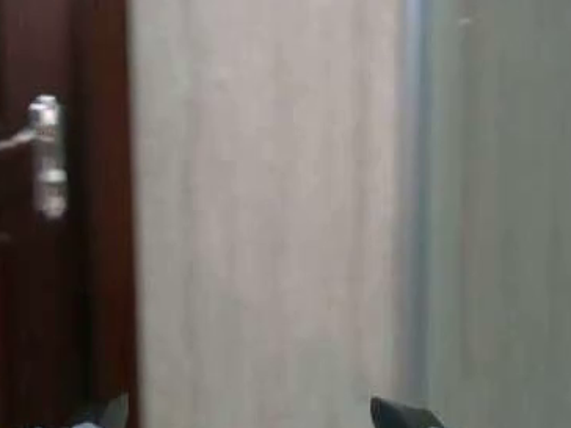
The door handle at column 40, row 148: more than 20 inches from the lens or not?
yes
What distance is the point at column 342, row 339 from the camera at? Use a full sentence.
The range from the camera to the point at column 342, row 339 is 36.7 inches.
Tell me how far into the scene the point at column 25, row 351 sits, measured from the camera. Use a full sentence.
The depth of the point at column 25, row 351 is 31.2 inches.
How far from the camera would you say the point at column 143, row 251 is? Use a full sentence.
The camera is separated from the point at column 143, row 251 by 30.6 inches.
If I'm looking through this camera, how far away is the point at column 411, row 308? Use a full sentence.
Relative to the camera, the point at column 411, row 308 sits at a depth of 37.5 inches.
